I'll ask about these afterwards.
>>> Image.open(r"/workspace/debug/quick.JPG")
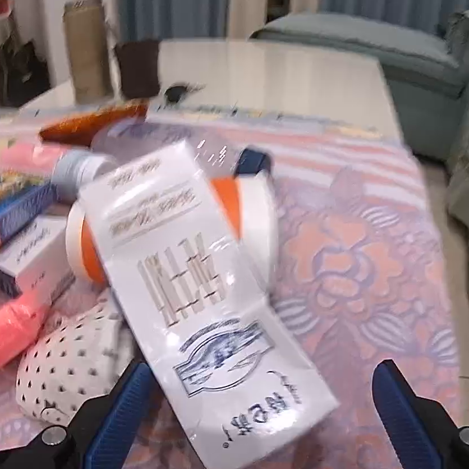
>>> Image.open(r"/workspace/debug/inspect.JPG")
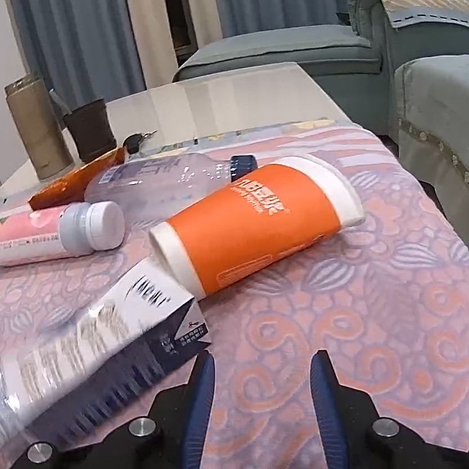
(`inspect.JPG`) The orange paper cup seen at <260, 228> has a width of 6 cm.
